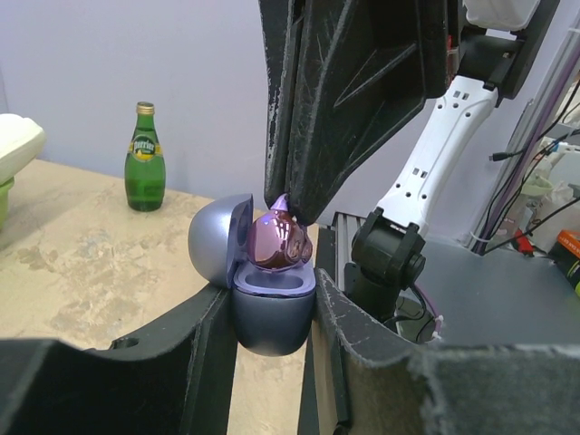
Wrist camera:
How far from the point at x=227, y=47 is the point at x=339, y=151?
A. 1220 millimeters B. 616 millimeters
B.
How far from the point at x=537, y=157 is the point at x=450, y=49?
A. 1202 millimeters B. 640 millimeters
B.
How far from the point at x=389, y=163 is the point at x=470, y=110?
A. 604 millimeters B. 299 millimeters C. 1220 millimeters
B.
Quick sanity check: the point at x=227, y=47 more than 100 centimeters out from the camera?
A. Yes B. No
B.
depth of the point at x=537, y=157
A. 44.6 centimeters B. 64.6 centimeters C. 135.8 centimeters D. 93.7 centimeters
B.
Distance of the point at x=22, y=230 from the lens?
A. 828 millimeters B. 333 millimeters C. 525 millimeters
C.
